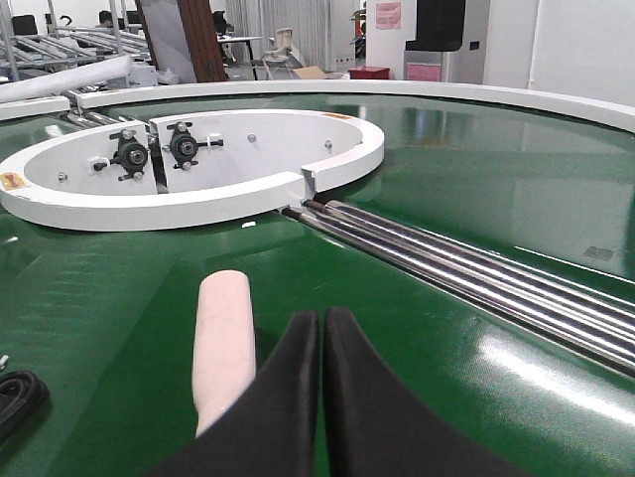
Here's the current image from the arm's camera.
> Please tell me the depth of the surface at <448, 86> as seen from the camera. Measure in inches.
56.4 inches
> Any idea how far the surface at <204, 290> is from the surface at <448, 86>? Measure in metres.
1.243 metres
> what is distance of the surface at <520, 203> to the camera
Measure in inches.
26.1 inches
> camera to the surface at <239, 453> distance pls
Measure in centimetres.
6.3 centimetres
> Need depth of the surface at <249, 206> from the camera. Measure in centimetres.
62.4 centimetres
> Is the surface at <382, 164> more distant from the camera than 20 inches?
yes
